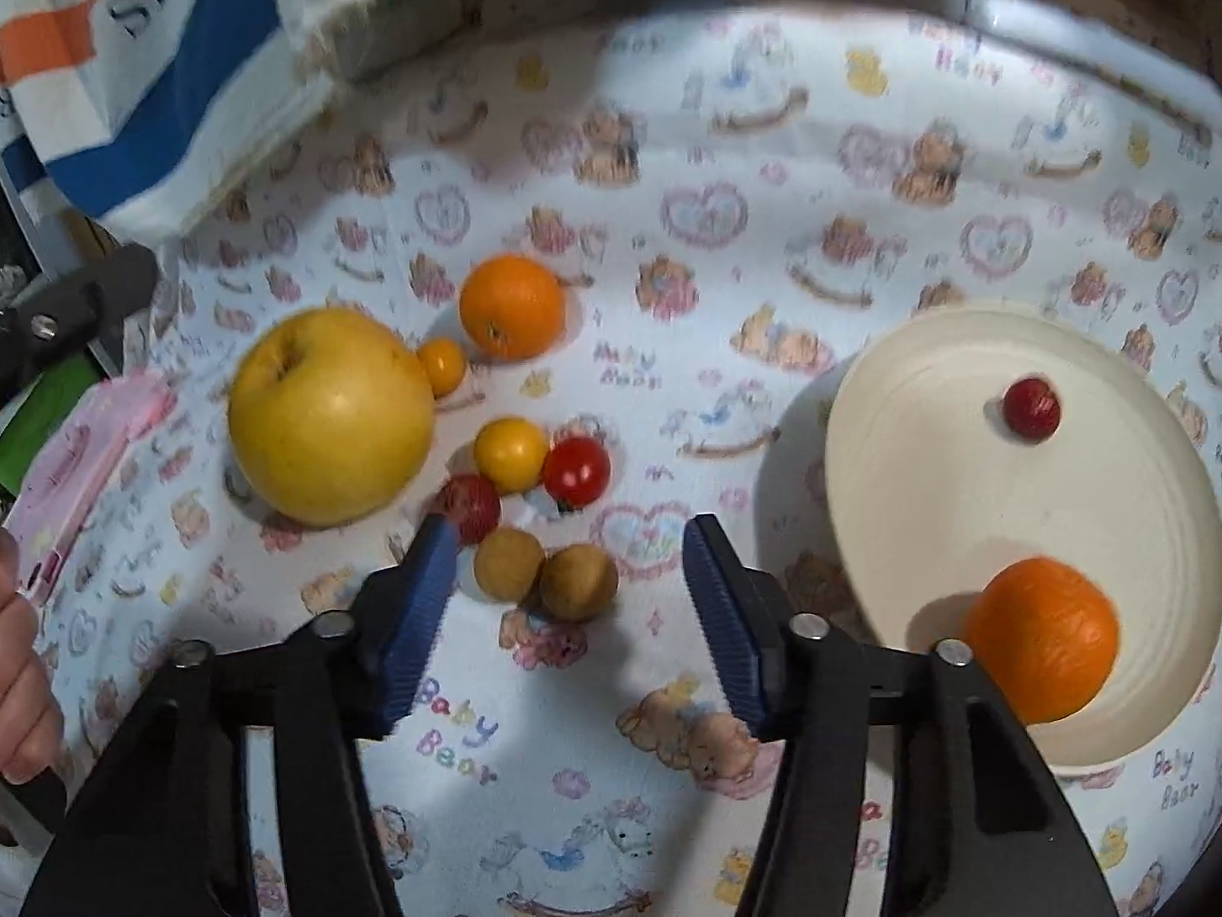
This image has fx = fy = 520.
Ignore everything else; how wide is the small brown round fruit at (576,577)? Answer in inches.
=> 1 inch
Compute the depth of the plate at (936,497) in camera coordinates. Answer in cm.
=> 14 centimeters
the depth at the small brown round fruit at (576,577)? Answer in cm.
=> 14 centimeters
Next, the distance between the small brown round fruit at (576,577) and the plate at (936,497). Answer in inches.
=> 5 inches
